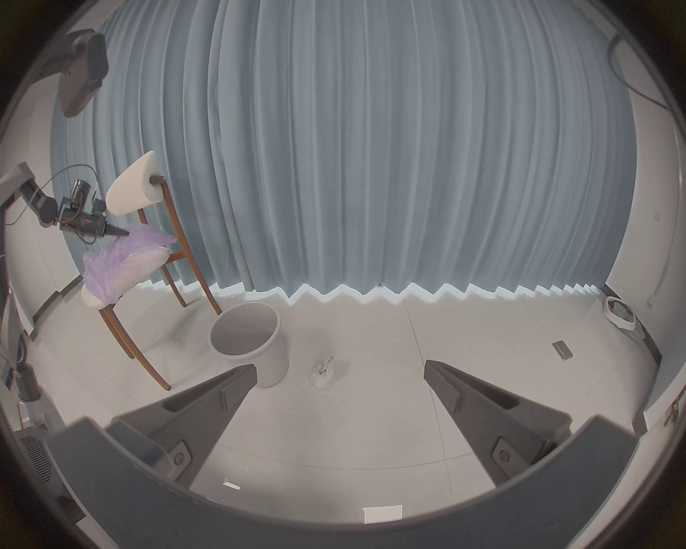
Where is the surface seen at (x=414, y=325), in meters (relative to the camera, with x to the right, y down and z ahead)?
(0.307, 0.216, 0.742)

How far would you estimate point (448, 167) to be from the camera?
0.601m

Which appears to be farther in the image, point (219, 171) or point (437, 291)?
point (437, 291)

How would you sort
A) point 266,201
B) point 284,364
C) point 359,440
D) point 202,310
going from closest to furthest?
point 359,440
point 284,364
point 266,201
point 202,310

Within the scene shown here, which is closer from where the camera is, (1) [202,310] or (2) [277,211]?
(2) [277,211]

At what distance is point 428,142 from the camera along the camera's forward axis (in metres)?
0.560

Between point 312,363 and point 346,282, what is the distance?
1.525 ft

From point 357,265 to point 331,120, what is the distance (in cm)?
62.6

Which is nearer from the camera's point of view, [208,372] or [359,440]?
[359,440]

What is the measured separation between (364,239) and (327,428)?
0.697m

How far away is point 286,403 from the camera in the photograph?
50.3 centimetres

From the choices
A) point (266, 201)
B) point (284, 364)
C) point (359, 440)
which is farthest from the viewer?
point (266, 201)

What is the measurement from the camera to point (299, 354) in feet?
2.190

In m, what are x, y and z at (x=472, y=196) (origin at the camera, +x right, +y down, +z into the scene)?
(0.546, -0.327, 0.637)

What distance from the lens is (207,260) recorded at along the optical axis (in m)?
0.931

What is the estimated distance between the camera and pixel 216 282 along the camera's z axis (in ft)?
3.344

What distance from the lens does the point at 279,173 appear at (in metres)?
0.663

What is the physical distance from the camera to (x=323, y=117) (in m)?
0.544

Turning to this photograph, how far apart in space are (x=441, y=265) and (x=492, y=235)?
0.983 feet

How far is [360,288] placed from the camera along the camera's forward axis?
3.061ft

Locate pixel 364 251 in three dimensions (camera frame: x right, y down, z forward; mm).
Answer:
(101, -102, 807)

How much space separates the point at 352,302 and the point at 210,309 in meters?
0.766

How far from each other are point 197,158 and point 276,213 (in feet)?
1.468
